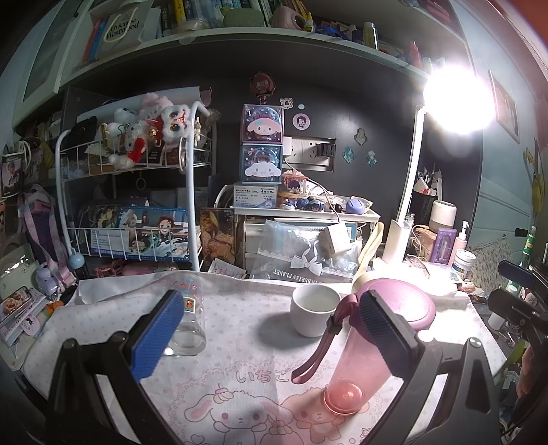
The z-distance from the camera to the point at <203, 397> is 7.4 inches.
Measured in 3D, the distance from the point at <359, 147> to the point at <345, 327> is 20.2 inches.
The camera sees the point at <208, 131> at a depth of 20.0 inches.
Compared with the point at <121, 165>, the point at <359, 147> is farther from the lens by 11.9 inches.
